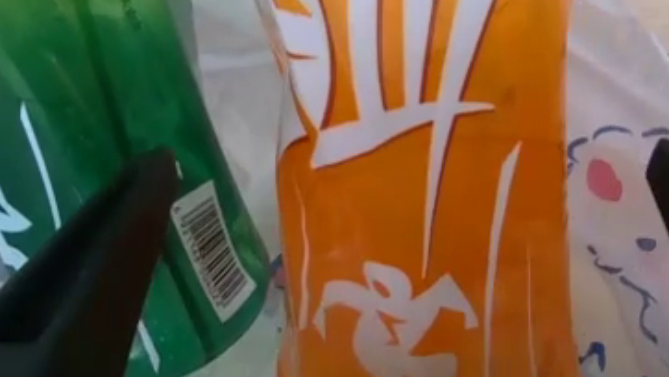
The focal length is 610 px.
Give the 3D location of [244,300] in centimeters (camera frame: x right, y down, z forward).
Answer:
(-2.5, 3.2, 17.4)

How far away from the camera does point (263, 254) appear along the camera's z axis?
0.18 metres

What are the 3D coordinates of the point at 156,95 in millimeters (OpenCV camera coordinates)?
(-39, -21, 137)

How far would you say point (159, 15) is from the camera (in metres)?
0.13

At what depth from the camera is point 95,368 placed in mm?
88

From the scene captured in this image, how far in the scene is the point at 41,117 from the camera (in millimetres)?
126

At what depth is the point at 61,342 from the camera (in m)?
0.08

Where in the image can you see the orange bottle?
(422, 132)

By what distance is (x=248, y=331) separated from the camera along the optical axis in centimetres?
17.8

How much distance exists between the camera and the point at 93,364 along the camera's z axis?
0.287 feet

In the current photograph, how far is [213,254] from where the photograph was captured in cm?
16.3
